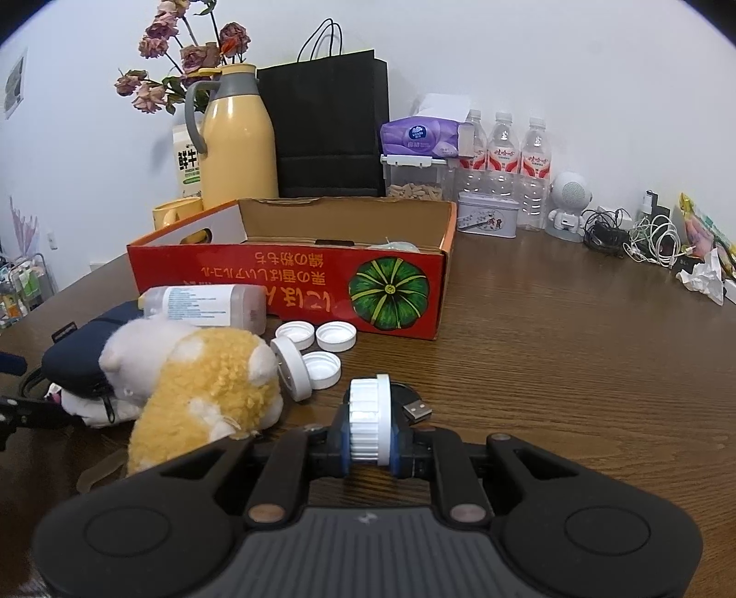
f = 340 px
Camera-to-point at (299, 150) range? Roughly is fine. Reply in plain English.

I'd say 577 millimeters.

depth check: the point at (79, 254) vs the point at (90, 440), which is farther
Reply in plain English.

The point at (79, 254) is the farther one.

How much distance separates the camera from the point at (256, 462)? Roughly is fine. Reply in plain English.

The point at (256, 462) sits about 83 millimeters away.

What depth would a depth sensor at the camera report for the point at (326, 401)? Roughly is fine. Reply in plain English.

It's roughly 207 millimeters from the lens.

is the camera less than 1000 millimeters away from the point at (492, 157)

Yes.

